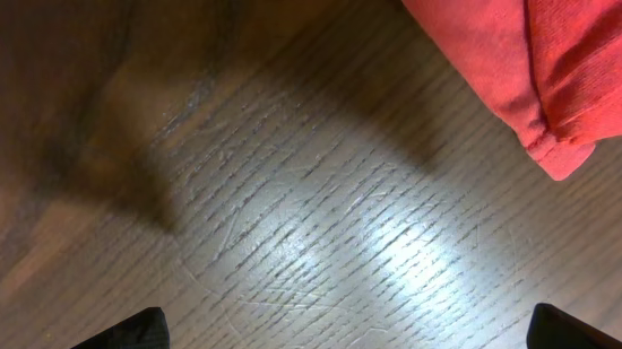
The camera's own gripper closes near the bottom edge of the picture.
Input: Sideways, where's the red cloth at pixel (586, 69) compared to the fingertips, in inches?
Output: Right 2.5 in.
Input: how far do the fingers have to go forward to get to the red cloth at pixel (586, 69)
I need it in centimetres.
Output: 2.9 cm.
